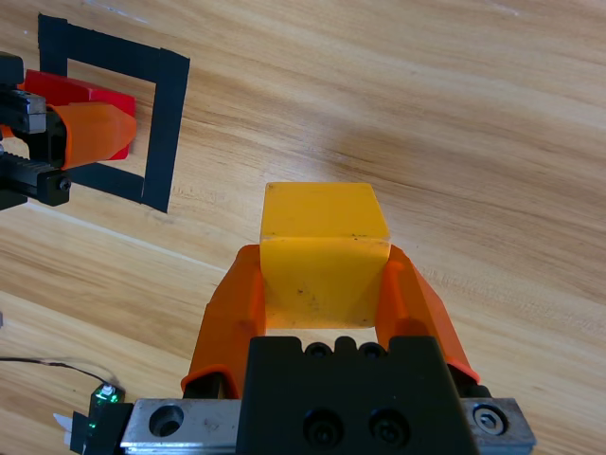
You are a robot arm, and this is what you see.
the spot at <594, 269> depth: 22.1 cm
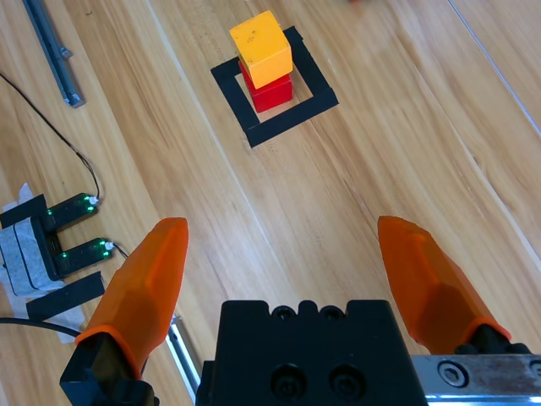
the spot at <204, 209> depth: 34.4 cm
